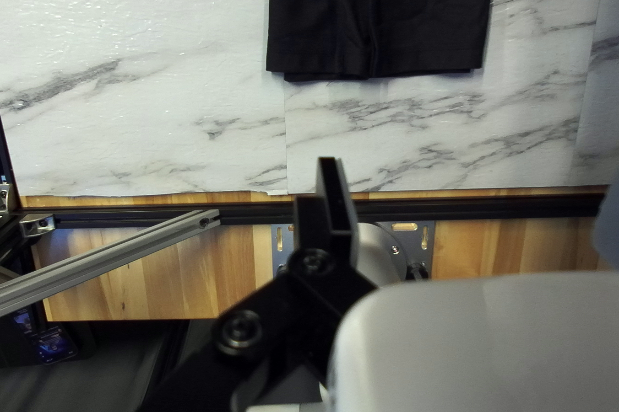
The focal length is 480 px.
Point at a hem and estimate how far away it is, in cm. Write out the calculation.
Location: (376, 70)
Opposite edges: (266, 66), (481, 64)
Size in the image = sqrt((481 - 266)^2 + (66 - 64)^2) = 215 px
Physical size: about 21.0 cm
Distance = focal length * physical size / size in the image = 480 * 21.0 / 215 = 46.9 cm
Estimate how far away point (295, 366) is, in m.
0.105
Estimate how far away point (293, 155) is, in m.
0.526
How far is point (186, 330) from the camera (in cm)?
113.0
